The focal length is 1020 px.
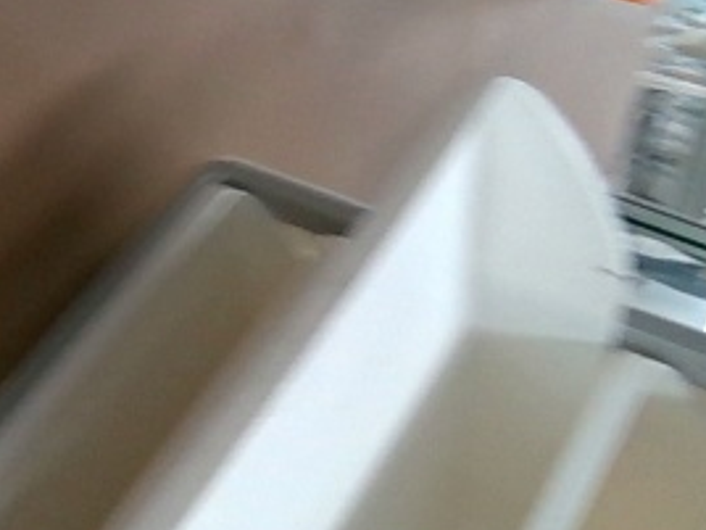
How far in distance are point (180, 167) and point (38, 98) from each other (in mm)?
120

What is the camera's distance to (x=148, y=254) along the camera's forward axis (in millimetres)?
467

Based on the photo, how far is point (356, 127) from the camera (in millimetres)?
661

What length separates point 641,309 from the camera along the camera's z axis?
42.8 cm

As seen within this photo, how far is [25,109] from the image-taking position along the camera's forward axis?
1.207 feet

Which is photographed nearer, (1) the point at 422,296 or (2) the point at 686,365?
(1) the point at 422,296

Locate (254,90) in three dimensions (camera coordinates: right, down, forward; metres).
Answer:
(-0.051, -0.090, 0.522)

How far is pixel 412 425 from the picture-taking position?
0.412 m

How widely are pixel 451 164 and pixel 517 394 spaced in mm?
115

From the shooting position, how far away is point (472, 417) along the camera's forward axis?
0.426 meters

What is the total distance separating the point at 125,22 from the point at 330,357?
16.9 cm

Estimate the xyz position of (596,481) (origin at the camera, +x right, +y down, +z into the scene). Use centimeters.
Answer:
(8.7, 7.9, 40.3)

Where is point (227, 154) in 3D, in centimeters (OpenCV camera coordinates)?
(-6.5, -5.7, 52.1)

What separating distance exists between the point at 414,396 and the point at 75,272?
15.4cm

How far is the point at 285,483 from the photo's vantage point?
33.7 centimetres

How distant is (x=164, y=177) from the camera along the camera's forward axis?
475 millimetres

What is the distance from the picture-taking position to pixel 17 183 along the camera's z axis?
37.9cm

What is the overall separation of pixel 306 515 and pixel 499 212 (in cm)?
13.5

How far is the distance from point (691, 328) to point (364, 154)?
30.9 centimetres
